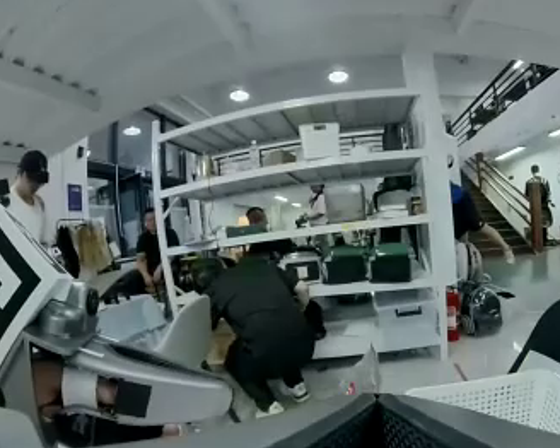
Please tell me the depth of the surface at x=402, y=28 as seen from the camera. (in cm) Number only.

194

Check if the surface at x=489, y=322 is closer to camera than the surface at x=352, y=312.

Yes.

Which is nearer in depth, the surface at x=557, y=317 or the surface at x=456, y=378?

surface at x=557, y=317

